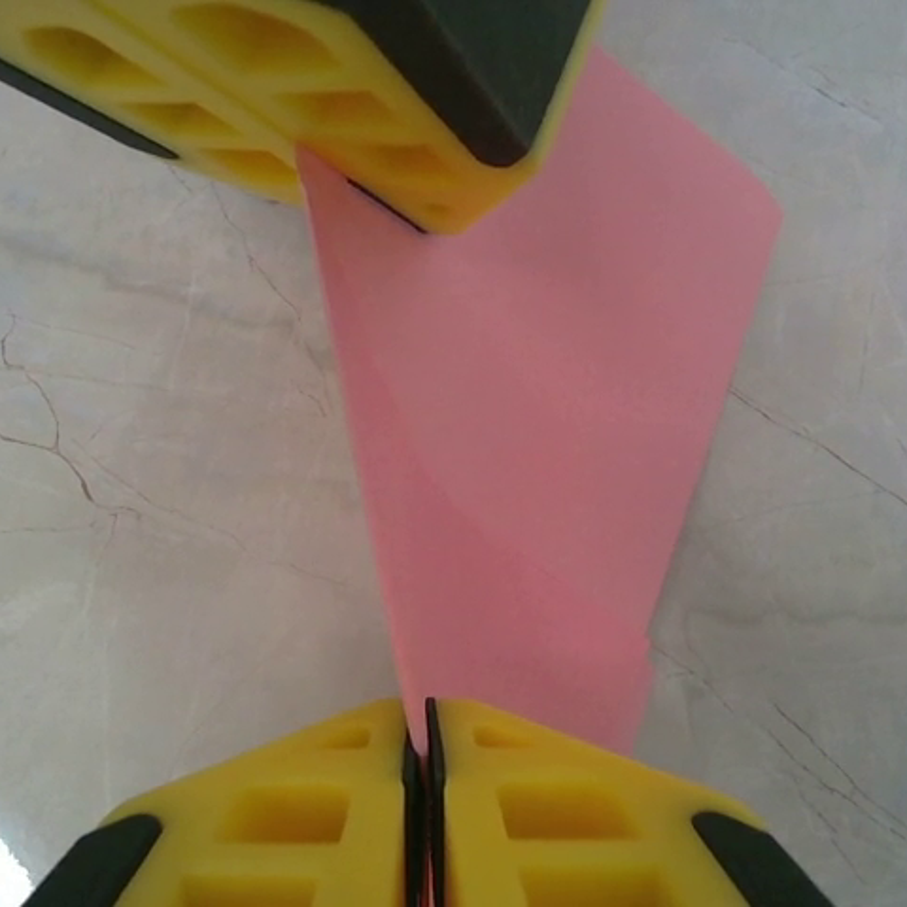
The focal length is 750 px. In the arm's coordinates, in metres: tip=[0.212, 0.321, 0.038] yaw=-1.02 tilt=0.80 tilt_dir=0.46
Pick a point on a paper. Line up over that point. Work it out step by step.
Paper: pixel (556, 378)
Where the gripper would land: (407, 732)
Gap right in the image ~ 0.026 m
Gap up in the image ~ 0.060 m
Image right, in the arm's axes = (cos(yaw), sin(yaw)) = (cos(-1.02), sin(-1.02)) = (0.523, -0.852)
Image up, in the arm's axes = (-sin(yaw), cos(yaw)) = (0.852, 0.523)
Move = gap right * image right + gap up * image up = 0.026 * (0.523, -0.852) + 0.060 * (0.852, 0.523) = (0.065, 0.009) m
New position = tip + move = (0.212, 0.321) + (0.065, 0.009) = (0.277, 0.330) m
Length of the move = sqrt(0.065**2 + 0.009**2) = 0.066 m
Lined up already (within 0.02 m)? 0.066 >= 0.02, so no
